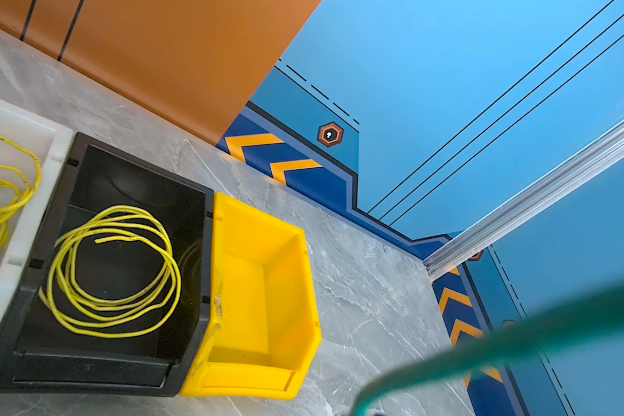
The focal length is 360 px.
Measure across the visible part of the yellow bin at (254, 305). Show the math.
Actual size: about 18.2 cm
Edge pixels: (245, 396), (277, 219)
Apparent size = sqrt((277 - 245)^2 + (396 - 219)^2) = 180 px
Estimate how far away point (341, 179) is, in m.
0.68
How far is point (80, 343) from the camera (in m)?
0.28
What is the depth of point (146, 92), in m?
0.49
